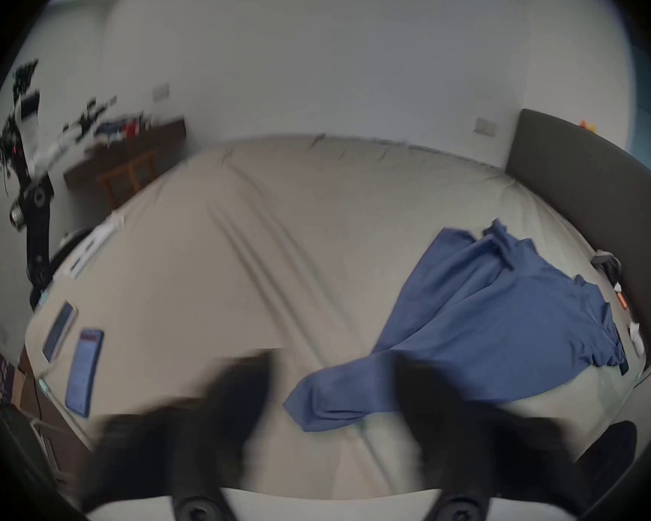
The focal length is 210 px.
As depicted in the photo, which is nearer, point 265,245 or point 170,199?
point 265,245

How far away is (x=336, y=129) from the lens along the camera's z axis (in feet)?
3.650

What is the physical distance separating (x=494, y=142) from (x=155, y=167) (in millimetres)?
2268

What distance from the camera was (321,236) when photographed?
41.1cm

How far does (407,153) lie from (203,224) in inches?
38.47

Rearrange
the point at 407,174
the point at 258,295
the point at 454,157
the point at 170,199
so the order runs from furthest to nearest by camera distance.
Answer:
1. the point at 454,157
2. the point at 407,174
3. the point at 170,199
4. the point at 258,295

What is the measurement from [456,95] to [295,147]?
1016 mm

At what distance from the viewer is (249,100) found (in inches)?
39.22

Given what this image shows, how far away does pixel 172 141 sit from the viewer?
1041mm

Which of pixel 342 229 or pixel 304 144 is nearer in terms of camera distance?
pixel 342 229

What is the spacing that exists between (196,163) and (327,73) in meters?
0.840

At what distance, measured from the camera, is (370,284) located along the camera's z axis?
32.7 cm

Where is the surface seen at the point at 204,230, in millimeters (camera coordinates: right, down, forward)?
(-266, -64, 419)

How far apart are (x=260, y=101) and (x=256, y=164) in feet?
2.097

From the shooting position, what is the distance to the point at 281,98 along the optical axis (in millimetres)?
996

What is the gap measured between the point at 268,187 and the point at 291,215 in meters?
0.182

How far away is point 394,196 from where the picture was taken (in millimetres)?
565

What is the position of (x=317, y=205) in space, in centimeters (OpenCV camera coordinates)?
(-2.0, -13.2, 50.5)

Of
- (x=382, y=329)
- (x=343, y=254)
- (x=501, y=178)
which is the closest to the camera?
(x=382, y=329)

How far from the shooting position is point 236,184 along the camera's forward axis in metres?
0.604

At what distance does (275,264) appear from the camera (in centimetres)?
35.0

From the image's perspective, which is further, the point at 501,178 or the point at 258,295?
the point at 501,178

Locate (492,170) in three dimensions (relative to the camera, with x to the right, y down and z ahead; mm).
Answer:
(1039, -560, 988)
